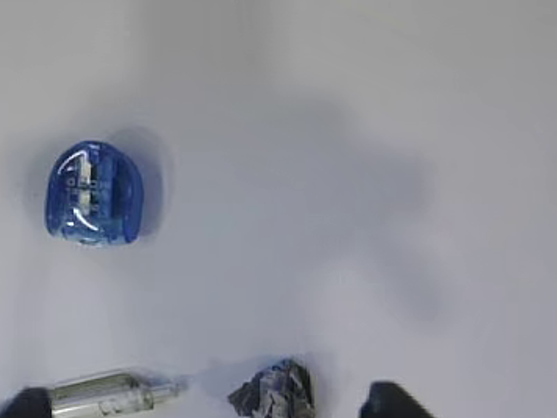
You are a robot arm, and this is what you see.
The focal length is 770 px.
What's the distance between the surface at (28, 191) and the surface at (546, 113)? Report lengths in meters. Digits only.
0.205
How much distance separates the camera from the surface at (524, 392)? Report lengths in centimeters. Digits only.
28.6
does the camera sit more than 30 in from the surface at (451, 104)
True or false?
False.
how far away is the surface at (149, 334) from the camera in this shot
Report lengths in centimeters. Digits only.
30.2
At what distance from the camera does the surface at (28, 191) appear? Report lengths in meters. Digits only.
0.315
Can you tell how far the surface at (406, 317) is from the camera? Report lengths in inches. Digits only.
11.5
